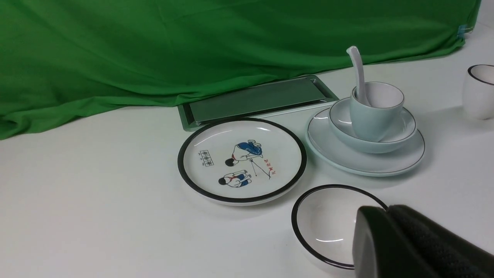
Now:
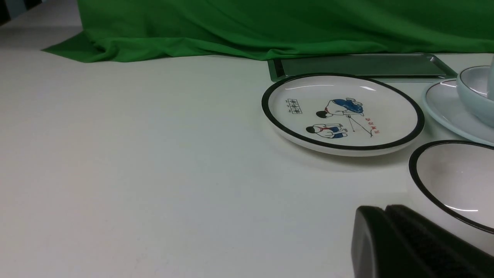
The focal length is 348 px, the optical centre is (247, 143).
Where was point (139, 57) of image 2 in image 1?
[53, 125]
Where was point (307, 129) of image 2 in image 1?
[219, 181]
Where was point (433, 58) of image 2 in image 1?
[316, 79]
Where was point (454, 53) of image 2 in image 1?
[332, 71]
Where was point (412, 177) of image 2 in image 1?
[292, 226]
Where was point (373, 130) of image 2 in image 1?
[271, 171]
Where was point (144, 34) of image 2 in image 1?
[53, 99]
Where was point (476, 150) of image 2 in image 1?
[336, 191]
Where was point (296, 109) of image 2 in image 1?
[208, 161]
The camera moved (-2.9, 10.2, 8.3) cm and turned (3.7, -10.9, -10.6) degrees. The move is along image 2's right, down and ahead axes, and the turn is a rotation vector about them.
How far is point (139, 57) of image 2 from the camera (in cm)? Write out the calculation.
Match in image 1: (53, 125)
Lens distortion: small
With the camera's turn undone = (53, 125) rotated by (-3.7, 10.9, 10.6) degrees = (136, 121)
Shift in y = 121 - 57 = 64 px
Pixels from centre = 121 - 143 = -22 px
Depth = (focal length × move down - pixels from centre × move ahead) / shift = (348 × 10.2 - (-22) × 8.3) / 64 = (3549.6 - (-182.6)) / 64 = 3732.2 / 64 = 58.3 cm
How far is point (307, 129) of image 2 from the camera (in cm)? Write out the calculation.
Match in image 1: (219, 181)
Lens distortion: small
With the camera's turn undone = (219, 181) rotated by (-3.7, 10.9, 10.6) degrees = (276, 204)
Shift in y = 204 - 129 = 75 px
Pixels from centre = 204 - 143 = 61 px
Depth = (focal length × move down - pixels from centre × move ahead) / shift = (348 × 10.2 - 61 × 8.3) / 75 = (3549.6 - 506.3) / 75 = 3043.3 / 75 = 40.6 cm
